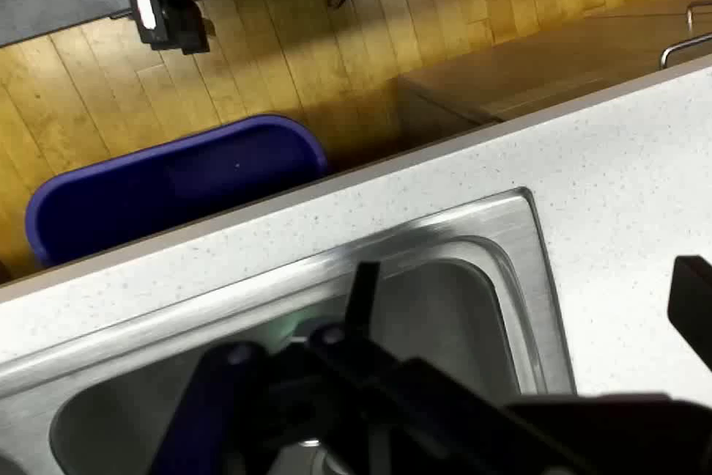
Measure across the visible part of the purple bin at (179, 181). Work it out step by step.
Physical size ≈ 37.4 cm
Opposite edges: (26, 231), (313, 135)
Size in the image = √((313 - 26)² + (231 - 135)²) = 303 px
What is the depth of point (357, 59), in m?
1.172
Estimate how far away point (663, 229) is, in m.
0.461
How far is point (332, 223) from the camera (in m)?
0.388
